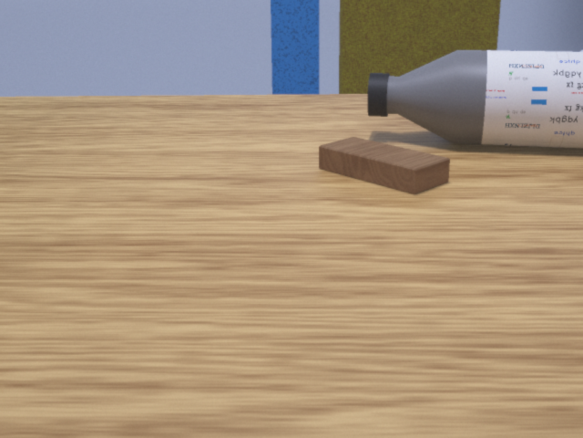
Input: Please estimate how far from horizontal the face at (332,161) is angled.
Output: 90 degrees.
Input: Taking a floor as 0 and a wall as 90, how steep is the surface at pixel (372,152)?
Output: 1 degree.
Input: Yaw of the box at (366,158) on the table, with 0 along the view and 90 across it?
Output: 44 degrees.
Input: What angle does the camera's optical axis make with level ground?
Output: 20 degrees.
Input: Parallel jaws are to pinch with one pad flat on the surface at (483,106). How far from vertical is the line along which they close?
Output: 89 degrees.
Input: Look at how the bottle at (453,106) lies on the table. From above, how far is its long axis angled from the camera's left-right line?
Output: 11 degrees.
